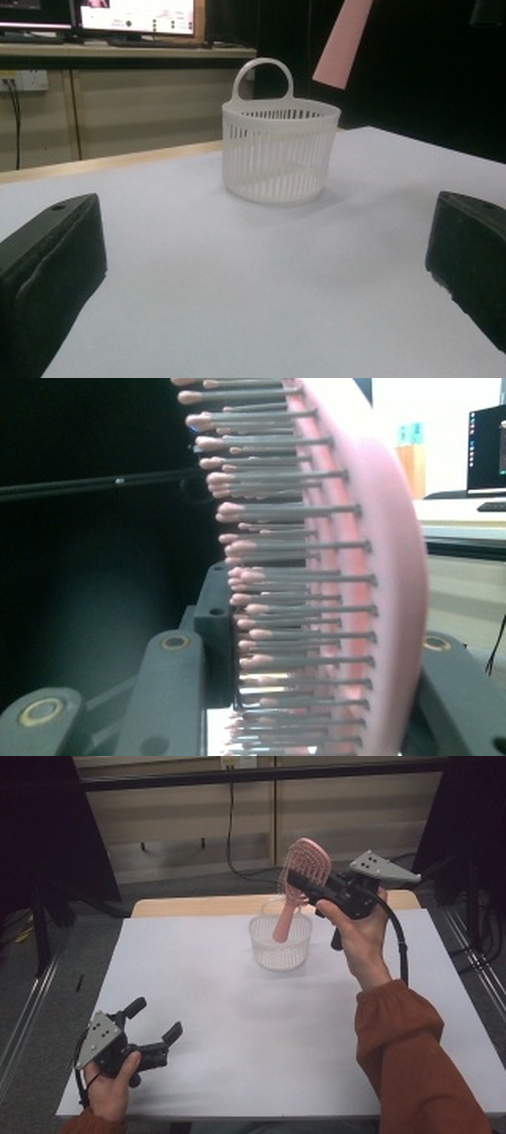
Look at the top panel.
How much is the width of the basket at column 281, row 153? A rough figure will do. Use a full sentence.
The true width of the basket at column 281, row 153 is 12 centimeters.
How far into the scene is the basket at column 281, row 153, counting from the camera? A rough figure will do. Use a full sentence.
The estimated depth of the basket at column 281, row 153 from the camera is 34 centimeters.
